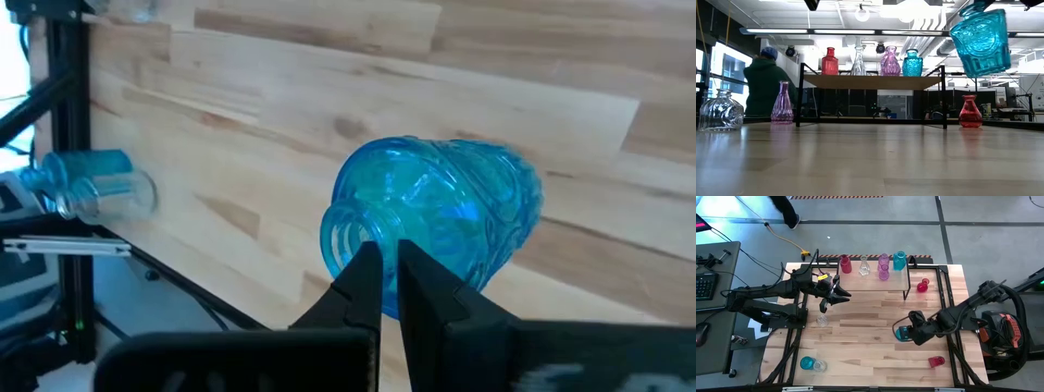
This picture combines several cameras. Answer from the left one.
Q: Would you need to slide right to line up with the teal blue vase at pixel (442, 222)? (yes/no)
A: Yes
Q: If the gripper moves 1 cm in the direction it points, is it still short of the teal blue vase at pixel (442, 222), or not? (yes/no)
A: Yes
